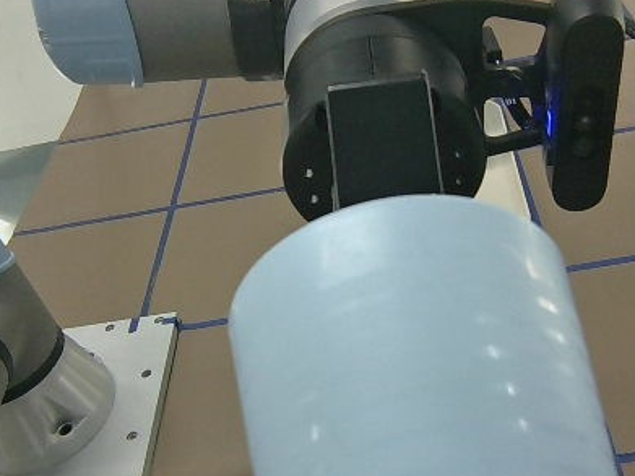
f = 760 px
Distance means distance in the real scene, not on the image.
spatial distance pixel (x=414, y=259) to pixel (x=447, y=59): 6.1 inches
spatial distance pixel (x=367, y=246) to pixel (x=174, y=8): 9.7 inches
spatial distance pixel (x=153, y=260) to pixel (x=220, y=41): 26.3 inches
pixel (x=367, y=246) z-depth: 5.6 inches
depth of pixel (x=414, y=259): 5.5 inches
